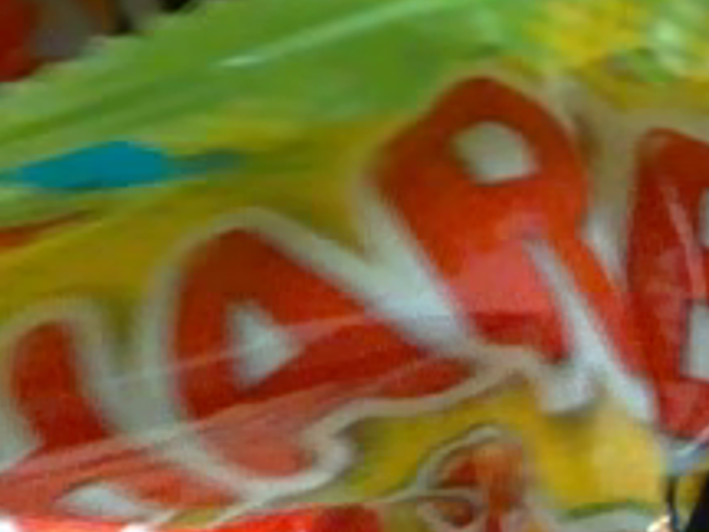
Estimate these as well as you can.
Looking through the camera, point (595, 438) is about 95 mm away.
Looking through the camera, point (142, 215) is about 84 mm away.
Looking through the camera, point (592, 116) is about 90 mm away.
